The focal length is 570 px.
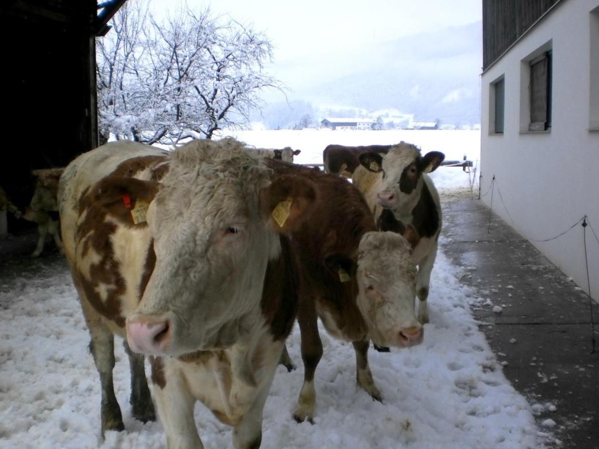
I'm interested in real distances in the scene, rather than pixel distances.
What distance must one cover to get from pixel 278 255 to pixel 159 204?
727 millimetres

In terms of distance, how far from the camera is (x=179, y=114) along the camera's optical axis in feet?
72.3

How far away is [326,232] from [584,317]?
313 cm

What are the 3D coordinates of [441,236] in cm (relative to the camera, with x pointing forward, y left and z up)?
(1010, -249, -22)

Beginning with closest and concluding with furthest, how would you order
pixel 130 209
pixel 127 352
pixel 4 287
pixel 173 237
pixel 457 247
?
pixel 173 237
pixel 130 209
pixel 127 352
pixel 4 287
pixel 457 247

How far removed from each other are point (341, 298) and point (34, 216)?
6686 millimetres

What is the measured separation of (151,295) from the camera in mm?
1890

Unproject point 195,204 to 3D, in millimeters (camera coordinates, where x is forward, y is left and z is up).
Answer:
(2053, 375, 72)

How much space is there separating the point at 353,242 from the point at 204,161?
194cm

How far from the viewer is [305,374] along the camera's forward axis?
401 cm

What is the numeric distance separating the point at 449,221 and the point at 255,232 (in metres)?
9.79

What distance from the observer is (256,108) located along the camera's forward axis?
23685 millimetres

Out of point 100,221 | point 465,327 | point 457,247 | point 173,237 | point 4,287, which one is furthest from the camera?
point 457,247

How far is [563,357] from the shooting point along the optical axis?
4.78 m

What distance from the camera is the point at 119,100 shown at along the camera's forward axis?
849 inches

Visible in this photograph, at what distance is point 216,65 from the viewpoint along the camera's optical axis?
22.8 m

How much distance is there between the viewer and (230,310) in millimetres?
2179

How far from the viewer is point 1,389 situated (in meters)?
4.27

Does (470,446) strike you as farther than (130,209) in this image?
Yes

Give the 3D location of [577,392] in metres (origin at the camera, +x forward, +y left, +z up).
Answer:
(4.17, -2.01, -1.22)

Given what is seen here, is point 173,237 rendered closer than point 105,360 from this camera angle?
Yes

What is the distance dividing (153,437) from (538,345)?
3.38m
